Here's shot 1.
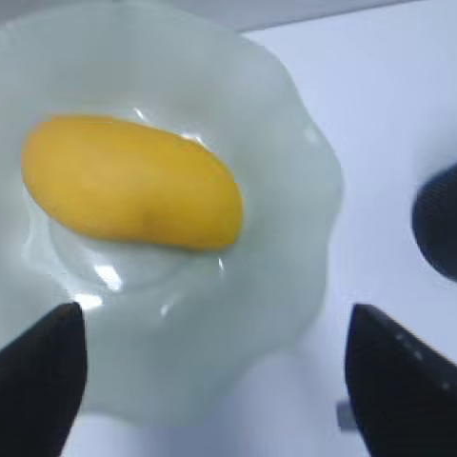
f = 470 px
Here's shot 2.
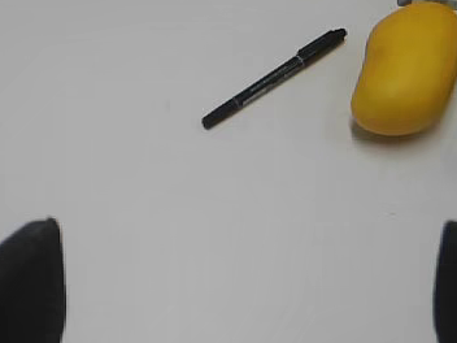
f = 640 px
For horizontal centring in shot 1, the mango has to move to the right.
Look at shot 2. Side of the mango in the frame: right.
